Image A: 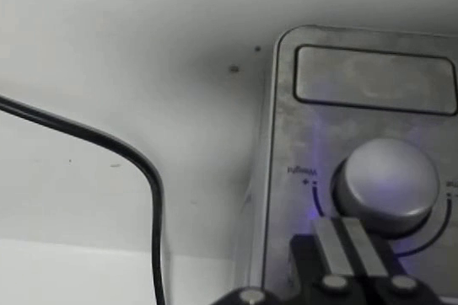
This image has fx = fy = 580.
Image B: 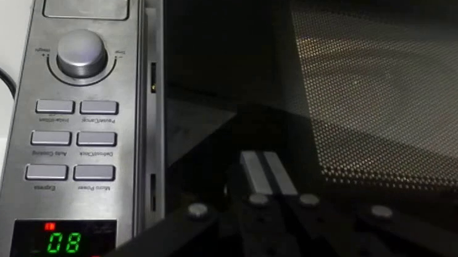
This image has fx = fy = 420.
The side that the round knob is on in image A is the right.
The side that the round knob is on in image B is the left.
